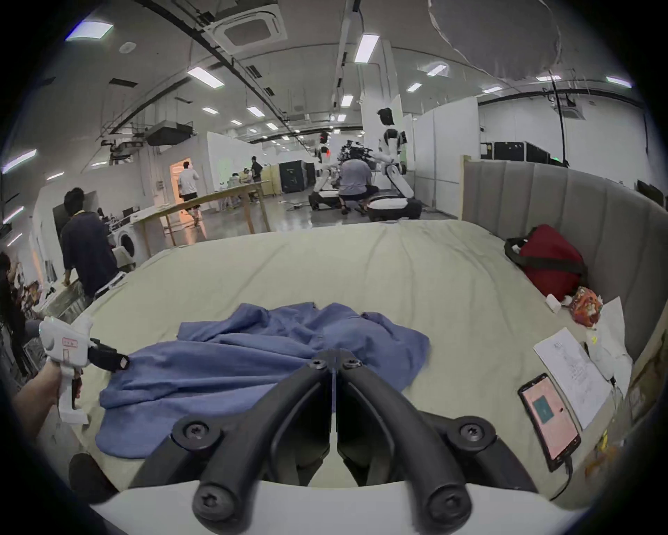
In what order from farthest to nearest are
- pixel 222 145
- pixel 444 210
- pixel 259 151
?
pixel 259 151, pixel 222 145, pixel 444 210

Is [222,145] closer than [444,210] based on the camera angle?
No

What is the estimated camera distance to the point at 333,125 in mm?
6681

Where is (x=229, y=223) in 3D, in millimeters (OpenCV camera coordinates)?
(-2517, -1074, 4275)

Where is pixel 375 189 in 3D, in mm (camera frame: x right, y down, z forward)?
(665, -1271, 2994)

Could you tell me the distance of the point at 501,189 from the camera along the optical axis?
23.42 inches

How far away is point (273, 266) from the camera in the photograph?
24.90 inches

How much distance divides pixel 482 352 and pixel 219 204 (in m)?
7.425

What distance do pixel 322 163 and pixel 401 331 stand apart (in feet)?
12.153

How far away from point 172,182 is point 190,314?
318.71 inches

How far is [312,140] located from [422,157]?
17.827 ft

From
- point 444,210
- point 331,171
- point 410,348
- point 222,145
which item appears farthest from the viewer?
point 222,145

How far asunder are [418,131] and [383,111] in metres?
1.488

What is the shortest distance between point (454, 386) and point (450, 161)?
3.087 meters

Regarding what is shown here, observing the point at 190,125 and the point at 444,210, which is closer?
the point at 444,210

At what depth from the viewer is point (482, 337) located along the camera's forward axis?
0.282m

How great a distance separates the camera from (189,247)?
99.2cm

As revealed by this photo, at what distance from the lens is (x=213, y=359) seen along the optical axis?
0.835 feet

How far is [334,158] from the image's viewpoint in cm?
334.5

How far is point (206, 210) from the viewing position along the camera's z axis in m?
5.953

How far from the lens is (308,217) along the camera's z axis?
3395 mm

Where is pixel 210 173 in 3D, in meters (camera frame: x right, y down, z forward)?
(-4.189, -3.190, 5.351)

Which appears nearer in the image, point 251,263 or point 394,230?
point 251,263
